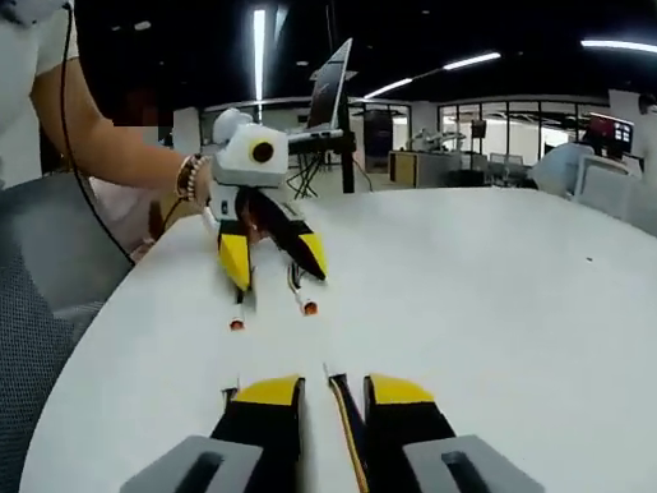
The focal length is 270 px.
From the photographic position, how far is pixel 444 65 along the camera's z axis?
13.185ft

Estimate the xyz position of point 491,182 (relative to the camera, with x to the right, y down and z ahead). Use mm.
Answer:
(3270, -1337, 4606)

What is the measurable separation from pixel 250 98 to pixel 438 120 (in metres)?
4.557

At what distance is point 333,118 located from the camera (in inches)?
22.19

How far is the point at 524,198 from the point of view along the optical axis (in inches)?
24.78

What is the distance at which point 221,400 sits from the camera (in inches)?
4.77

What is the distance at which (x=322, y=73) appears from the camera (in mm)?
751

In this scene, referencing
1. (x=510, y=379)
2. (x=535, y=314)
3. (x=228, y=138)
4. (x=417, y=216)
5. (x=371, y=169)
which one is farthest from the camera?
(x=371, y=169)

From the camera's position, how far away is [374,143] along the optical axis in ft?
18.339

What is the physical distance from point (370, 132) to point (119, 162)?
5868mm

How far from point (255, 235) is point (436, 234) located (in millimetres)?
238

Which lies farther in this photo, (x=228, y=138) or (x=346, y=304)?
(x=228, y=138)

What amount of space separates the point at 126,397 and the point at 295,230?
20.3 cm

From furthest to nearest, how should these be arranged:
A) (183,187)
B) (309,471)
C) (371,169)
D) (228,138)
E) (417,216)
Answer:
(371,169), (417,216), (183,187), (228,138), (309,471)

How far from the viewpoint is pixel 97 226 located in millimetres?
251

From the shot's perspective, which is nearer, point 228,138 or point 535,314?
point 535,314

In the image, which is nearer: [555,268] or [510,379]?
[510,379]

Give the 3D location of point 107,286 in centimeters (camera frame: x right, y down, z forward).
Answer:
(-27.3, 4.5, 24.8)

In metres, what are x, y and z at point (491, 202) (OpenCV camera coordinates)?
(0.391, -0.110, 0.558)

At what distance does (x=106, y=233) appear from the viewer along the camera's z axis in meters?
0.265

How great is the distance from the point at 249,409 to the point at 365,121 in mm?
6065

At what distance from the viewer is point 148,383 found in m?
0.125

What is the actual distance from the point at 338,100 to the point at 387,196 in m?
0.252
